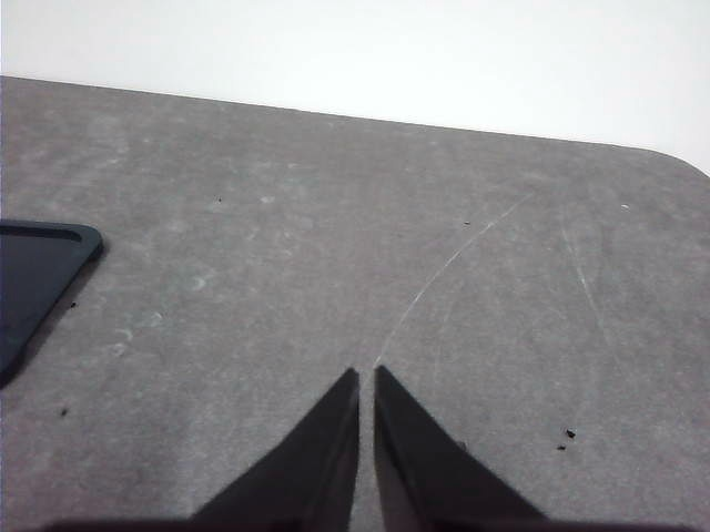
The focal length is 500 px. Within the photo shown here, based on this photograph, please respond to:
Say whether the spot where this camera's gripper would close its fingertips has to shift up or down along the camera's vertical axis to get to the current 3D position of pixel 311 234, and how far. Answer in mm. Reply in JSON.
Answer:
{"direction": "up", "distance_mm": 55}

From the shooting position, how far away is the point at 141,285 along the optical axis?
0.331 metres

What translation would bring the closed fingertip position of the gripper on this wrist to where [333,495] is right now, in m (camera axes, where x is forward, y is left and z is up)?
(-0.040, 0.006, -0.009)

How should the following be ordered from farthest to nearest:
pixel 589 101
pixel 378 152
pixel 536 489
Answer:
pixel 589 101 → pixel 378 152 → pixel 536 489

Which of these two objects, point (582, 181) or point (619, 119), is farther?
point (619, 119)

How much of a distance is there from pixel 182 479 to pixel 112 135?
16.90 inches

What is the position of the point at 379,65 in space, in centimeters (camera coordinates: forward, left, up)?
(65.9, -2.1, 26.2)

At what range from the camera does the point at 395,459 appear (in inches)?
3.40

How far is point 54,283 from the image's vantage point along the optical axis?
311 mm

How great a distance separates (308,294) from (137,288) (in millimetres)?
112

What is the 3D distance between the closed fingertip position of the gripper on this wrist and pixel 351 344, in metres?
0.189

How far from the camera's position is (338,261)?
388 millimetres

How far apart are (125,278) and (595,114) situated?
642 millimetres

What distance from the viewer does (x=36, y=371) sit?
26.1cm

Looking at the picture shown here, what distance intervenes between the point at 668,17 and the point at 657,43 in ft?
0.107

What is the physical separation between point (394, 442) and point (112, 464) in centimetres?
18.9

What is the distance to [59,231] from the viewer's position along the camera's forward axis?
357 millimetres

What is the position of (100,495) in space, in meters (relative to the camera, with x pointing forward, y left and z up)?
(0.212, 0.111, -0.098)

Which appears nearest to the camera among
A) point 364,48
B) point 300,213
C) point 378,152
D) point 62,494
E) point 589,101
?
point 62,494

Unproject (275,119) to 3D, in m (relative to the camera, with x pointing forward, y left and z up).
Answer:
(0.650, 0.114, 0.189)

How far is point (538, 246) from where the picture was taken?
1.474 ft

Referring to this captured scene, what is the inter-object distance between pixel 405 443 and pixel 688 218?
587 mm

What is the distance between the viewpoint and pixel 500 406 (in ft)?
0.932

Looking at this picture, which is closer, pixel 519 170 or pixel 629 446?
pixel 629 446

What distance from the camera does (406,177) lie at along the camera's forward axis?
545 millimetres

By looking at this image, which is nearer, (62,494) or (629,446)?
(62,494)

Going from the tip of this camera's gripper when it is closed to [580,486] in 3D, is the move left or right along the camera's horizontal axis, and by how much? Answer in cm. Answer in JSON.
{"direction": "right", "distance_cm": 10.6}
